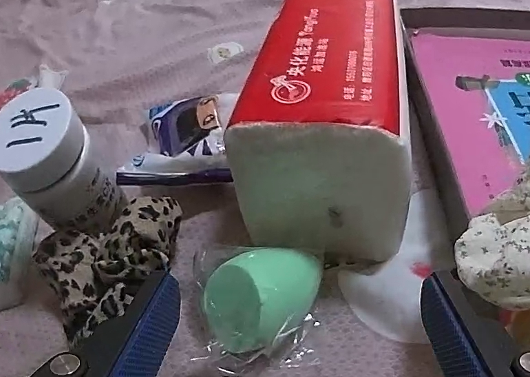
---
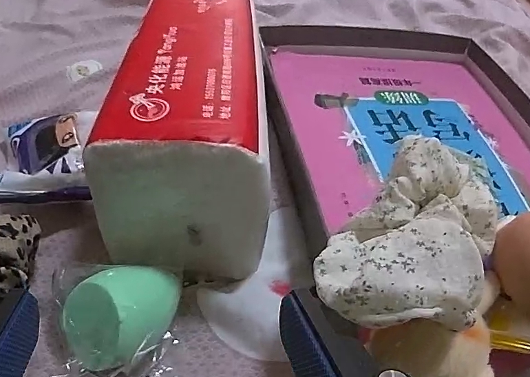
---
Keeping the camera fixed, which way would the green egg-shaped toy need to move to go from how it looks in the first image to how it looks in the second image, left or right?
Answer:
left
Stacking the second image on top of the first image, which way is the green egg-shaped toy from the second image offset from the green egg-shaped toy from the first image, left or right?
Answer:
left
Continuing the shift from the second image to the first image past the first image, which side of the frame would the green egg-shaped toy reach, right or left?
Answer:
right
